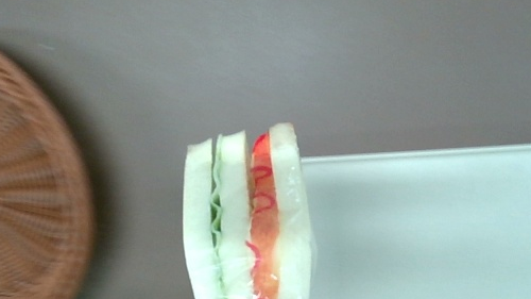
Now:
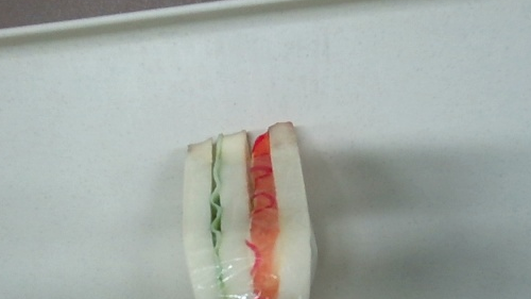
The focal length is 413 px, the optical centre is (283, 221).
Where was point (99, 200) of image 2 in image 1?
[391, 233]
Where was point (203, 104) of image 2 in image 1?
[455, 188]
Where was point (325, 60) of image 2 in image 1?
[519, 170]
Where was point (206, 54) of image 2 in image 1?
[461, 165]
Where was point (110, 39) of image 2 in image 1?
[415, 155]
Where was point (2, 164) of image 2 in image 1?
[345, 212]
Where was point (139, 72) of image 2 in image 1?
[426, 171]
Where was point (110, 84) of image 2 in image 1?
[411, 176]
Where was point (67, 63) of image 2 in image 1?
[391, 165]
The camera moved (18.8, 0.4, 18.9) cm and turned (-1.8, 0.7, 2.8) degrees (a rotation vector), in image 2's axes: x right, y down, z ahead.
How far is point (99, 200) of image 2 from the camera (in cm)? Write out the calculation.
Same point in image 1: (391, 233)
Lens distortion: small
With the camera's turn undone = (391, 233) rotated by (1.8, -0.7, -2.8) degrees = (386, 215)
Disparity in x = 386 - 99 = 287 px
Pixels from centre = 386 - 283 = 103 px
Depth = (focal length * move right - pixels from centre * move ahead) / disparity = (413 * 18.8 - 103 * 18.9) / 287 = (7764.4 - 1946.7) / 287 = 5817.7 / 287 = 20.3 cm
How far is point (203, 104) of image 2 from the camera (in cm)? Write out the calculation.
Same point in image 1: (455, 188)
Lens distortion: small
With the camera's turn undone = (455, 188) rotated by (1.8, -0.7, -2.8) degrees = (448, 167)
Disparity in x = 448 - 203 = 245 px
Pixels from centre = 448 - 283 = 165 px
Depth = (focal length * move right - pixels from centre * move ahead) / disparity = (413 * 18.8 - 165 * 18.9) / 245 = (7764.4 - 3118.5) / 245 = 4645.9 / 245 = 19.0 cm
